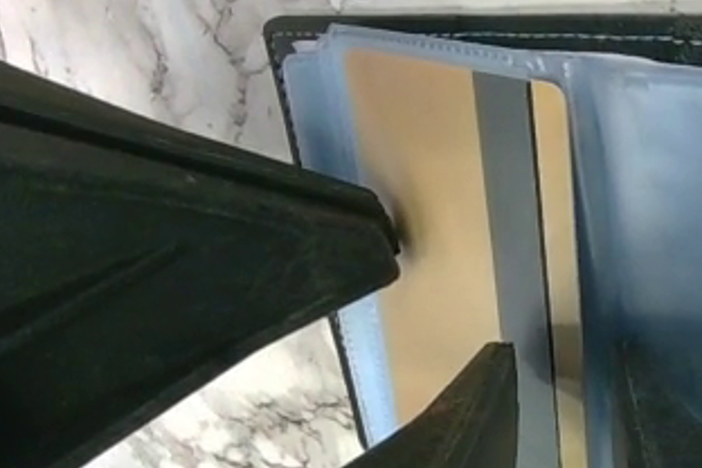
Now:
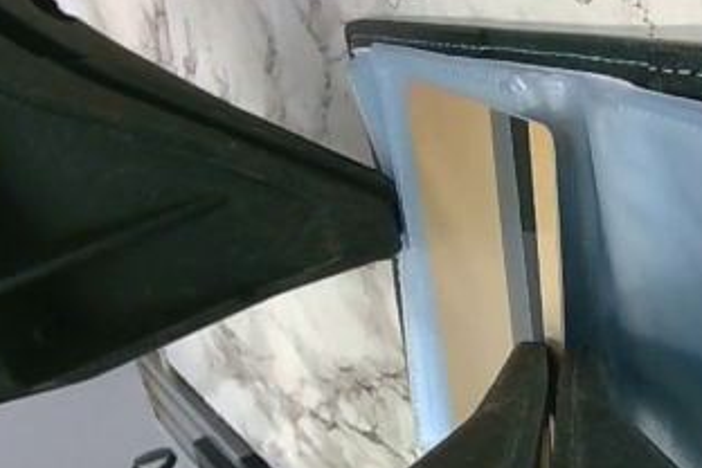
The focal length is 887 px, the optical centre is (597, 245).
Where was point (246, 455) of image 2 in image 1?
out of view
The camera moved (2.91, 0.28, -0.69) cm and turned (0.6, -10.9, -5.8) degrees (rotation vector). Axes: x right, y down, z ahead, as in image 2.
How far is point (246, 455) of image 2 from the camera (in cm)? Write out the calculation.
Match in image 1: out of view, so can't triangulate
Depth ≈ 49.5 cm
